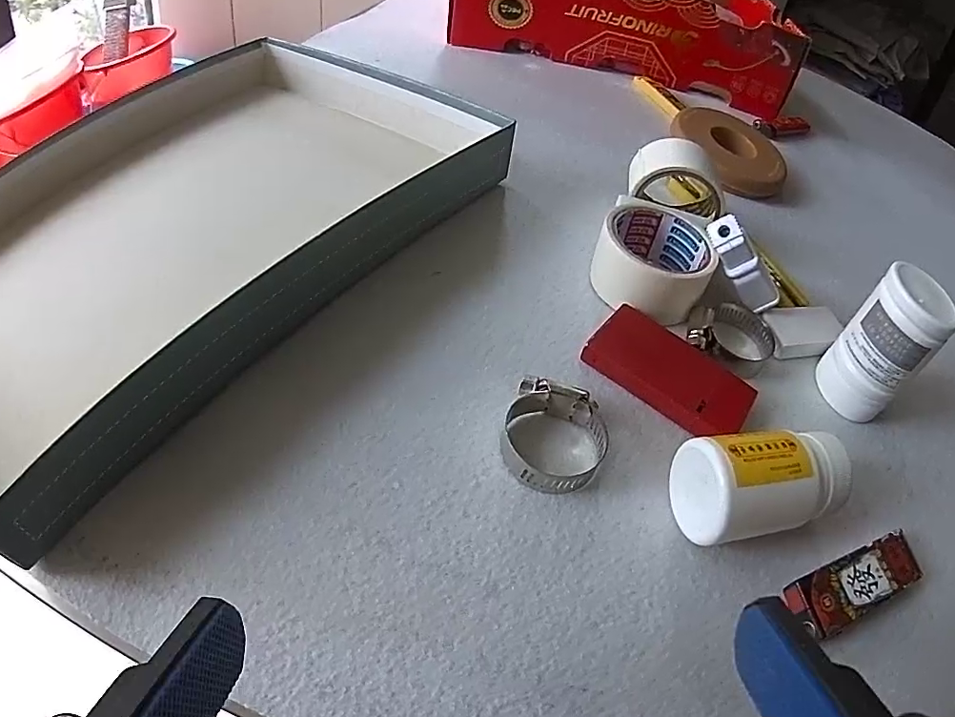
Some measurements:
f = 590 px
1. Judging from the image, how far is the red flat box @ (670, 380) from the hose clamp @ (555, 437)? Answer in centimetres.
Close to 5.1 cm.
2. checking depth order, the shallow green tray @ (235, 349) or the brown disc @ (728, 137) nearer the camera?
The shallow green tray.
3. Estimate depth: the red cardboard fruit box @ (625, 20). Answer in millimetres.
Estimated at 363 mm.
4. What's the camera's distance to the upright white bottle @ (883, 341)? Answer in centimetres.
19.6 cm from the camera.
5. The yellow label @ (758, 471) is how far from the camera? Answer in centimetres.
It's about 16.7 cm away.
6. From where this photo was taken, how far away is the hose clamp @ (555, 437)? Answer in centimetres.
About 20.6 cm.
